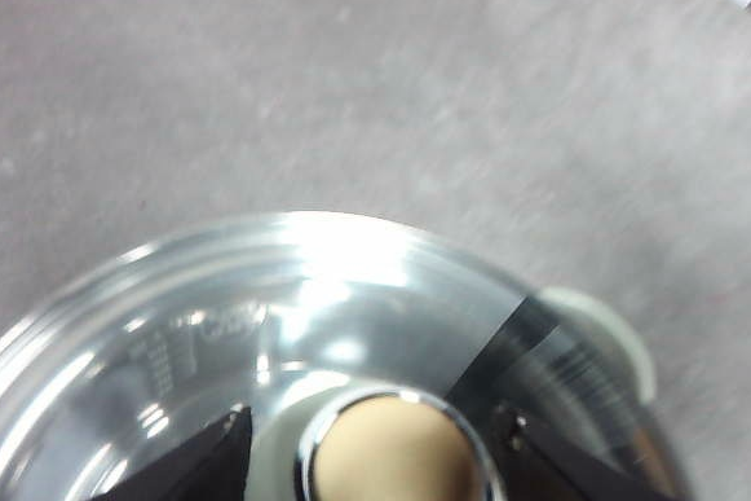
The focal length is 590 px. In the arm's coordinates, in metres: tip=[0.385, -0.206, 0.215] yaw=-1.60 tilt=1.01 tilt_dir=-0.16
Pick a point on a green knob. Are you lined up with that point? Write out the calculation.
Green knob: at (396, 480)
Going straight down, the gripper lands at: (368, 435)
Error right in the image ≈ 0.006 m
Error up in the image ≈ -0.010 m
Image right, in the arm's axes = (cos(yaw), sin(yaw)) = (cos(-1.60), sin(-1.60)) = (-0.029, -1.000)
Image up, in the arm's axes = (-sin(yaw), cos(yaw)) = (1.000, -0.029)
Move = error right · image right + error up · image up = 0.006 · (-0.029, -1.000) + (-0.010) · (1.000, -0.029) = (-0.010, -0.006) m
New position = tip + move = (0.385, -0.206) + (-0.010, -0.006) = (0.375, -0.212) m
Distance to move = √((-0.010)² + (-0.006)²) = 0.012 m
Lined up (within 0.02 m)? 0.012 < 0.02, so yes
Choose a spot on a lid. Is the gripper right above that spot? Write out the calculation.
Lid: at (208, 332)
Going straight down, the gripper lands at: (368, 435)
Error right in the image ≈ -0.049 m
Error up in the image ≈ 0.068 m
Image right, in the arm's axes = (cos(yaw), sin(yaw)) = (cos(-1.60), sin(-1.60)) = (-0.029, -1.000)
Image up, in the arm's axes = (-sin(yaw), cos(yaw)) = (1.000, -0.029)
Move = error right · image right + error up · image up = -0.049 · (-0.029, -1.000) + 0.068 · (1.000, -0.029) = (0.069, 0.047) m
New position = tip + move = (0.385, -0.206) + (0.069, 0.047) = (0.454, -0.159) m
Distance to move = √(0.069² + 0.047²) = 0.083 m
Lined up (within 0.02 m)? 0.083 ≥ 0.02, so no
